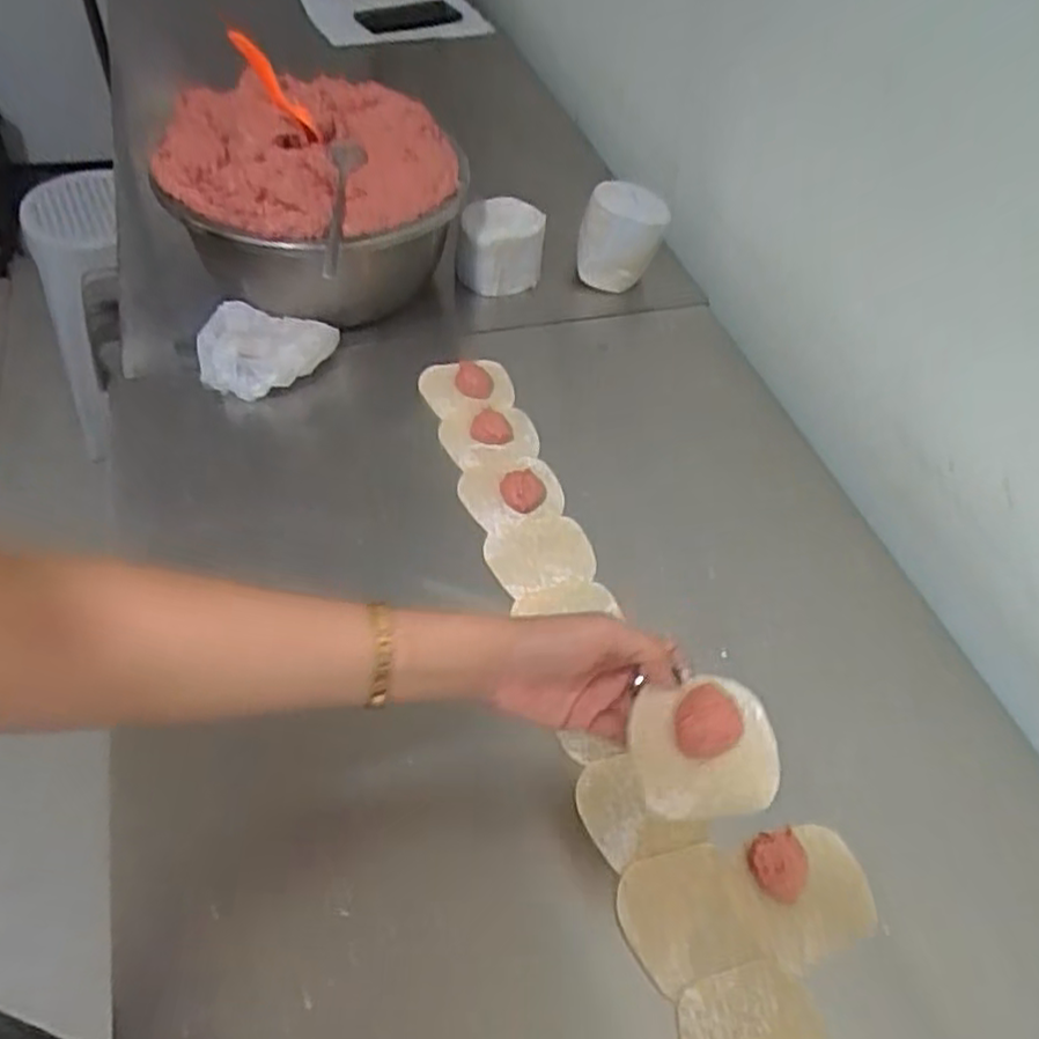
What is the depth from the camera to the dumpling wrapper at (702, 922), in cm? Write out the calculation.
Edges: (658, 855), (713, 973)
True size parallel to the image plane ≈ 7.8 cm
Size in the image = √((713 - 658)² + (973 - 855)²) = 130 px
Focal length ≈ 800 px
Depth = focal length × true size / size in the image = 800 × 7.8 / 130 = 48.0 cm
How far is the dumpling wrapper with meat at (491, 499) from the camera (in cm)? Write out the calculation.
Edges: (462, 505), (558, 480)
True size parallel to the image plane ≈ 8.4 cm
Size in the image = √((558 - 462)² + (505 - 480)²) = 99 px
Depth = focal length × true size / size in the image = 800 × 8.4 / 99 = 67.9 cm
